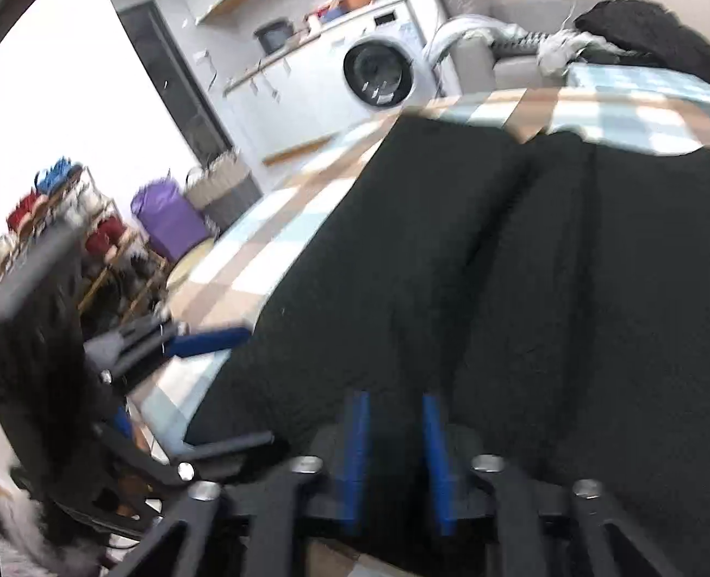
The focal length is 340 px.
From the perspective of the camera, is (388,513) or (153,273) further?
(153,273)

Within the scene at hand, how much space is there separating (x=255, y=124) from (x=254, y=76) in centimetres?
55.2

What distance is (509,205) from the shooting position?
191 mm

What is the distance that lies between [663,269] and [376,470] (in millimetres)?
179

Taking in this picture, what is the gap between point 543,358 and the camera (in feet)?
0.395

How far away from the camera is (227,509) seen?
0.213ft

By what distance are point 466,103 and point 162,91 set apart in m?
3.600

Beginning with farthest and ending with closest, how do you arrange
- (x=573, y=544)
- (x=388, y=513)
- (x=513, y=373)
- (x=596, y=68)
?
1. (x=596, y=68)
2. (x=513, y=373)
3. (x=388, y=513)
4. (x=573, y=544)

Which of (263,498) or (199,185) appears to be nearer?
(263,498)

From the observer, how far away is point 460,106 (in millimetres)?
482

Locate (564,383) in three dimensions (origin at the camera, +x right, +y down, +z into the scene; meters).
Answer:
(0.084, 0.037, 0.111)

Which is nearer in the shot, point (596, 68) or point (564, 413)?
point (564, 413)

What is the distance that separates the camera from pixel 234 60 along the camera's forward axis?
2856 millimetres

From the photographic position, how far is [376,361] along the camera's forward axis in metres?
0.144

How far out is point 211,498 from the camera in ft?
0.208

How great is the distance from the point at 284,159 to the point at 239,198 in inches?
66.73

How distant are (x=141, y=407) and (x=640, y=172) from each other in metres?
0.453

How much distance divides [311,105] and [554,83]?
1.944 m

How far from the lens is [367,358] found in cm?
14.6

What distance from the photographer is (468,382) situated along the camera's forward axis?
130 millimetres

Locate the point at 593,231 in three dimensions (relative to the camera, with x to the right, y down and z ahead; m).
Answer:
(0.141, -0.038, 0.160)

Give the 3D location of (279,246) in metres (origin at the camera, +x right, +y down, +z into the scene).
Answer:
(-0.075, -0.042, 0.322)

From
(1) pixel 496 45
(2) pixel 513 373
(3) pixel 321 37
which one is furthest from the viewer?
(3) pixel 321 37
